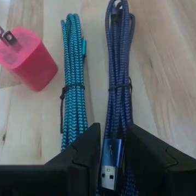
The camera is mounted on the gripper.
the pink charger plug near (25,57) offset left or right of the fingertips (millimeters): 61 to the left
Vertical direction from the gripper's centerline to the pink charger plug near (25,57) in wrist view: up
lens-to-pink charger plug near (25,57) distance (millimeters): 126
